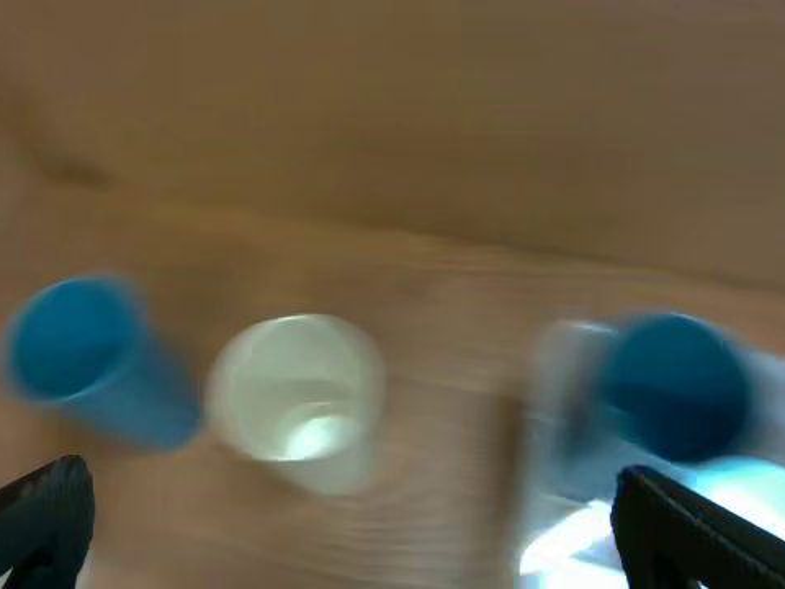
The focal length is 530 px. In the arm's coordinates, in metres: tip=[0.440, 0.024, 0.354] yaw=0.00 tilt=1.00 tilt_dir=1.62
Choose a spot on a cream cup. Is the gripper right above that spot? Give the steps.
Cream cup: at (296, 401)
Where the gripper would land: (384, 585)
Gap right in the picture ≈ -0.070 m
Gap up in the picture ≈ 0.132 m
Picture right, in the arm's axes = (cos(yaw), sin(yaw)) = (cos(0.00), sin(0.00)) = (1.000, 0.000)
Picture up, in the arm's axes = (-sin(yaw), cos(yaw)) = (0.000, 1.000)
Move = gap right · picture right + gap up · picture up = -0.070 · (1.000, 0.000) + 0.132 · (0.000, 1.000) = (-0.070, 0.132) m
Goal = tip + move = (0.440, 0.024) + (-0.070, 0.132) = (0.370, 0.156) m
Distance to move = √((-0.070)² + 0.132²) = 0.149 m
Lined up (within 0.02 m)? 0.149 ≥ 0.02, so no
